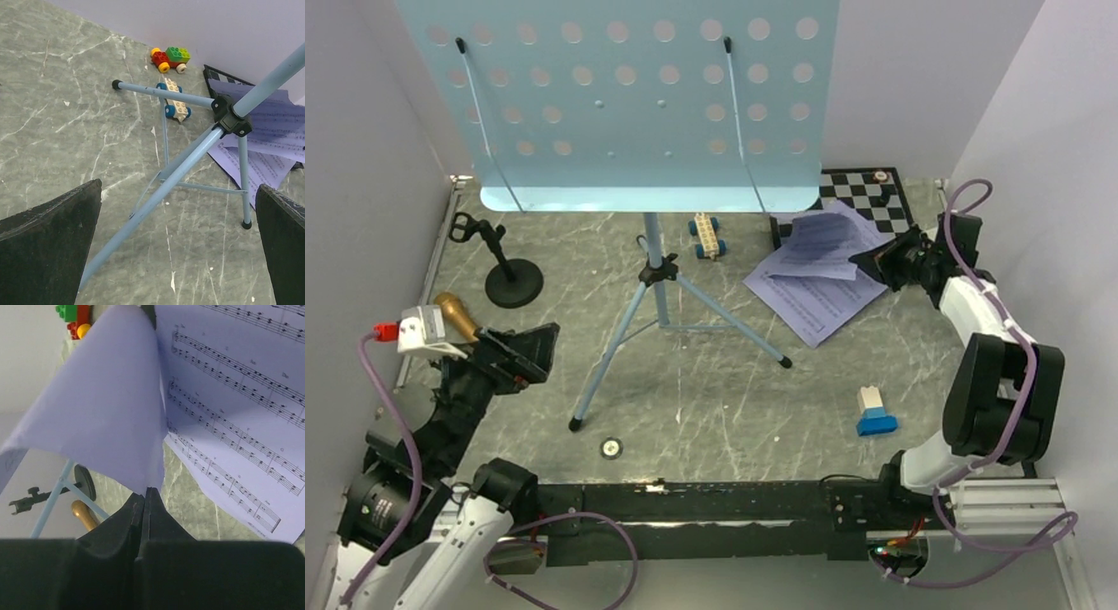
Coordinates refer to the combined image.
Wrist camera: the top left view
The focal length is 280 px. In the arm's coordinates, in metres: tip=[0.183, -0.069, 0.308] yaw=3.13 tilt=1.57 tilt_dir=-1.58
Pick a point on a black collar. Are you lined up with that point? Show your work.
Black collar: at (230, 117)
Where the gripper would land if lowered vertically: (47, 289)
Gap right in the picture ≈ 0.104 m
Gap up in the picture ≈ 0.165 m
Picture right, in the arm's axes = (cos(yaw), sin(yaw)) = (cos(3.13), sin(3.13)) = (-1.000, 0.012)
Picture up, in the arm's axes = (-sin(yaw), cos(yaw)) = (-0.012, -1.000)
Move = gap right × picture right + gap up × picture up = 0.104 × (-1.000, 0.012) + 0.165 × (-0.012, -1.000) = (-0.106, -0.164) m
Target = tip + move = (0.183, -0.069) + (-0.106, -0.164) = (0.077, -0.233) m
Distance to move = √((-0.106)² + (-0.164)²) = 0.195 m
Lined up (within 0.02 m)? 0.195 ≥ 0.02, so no
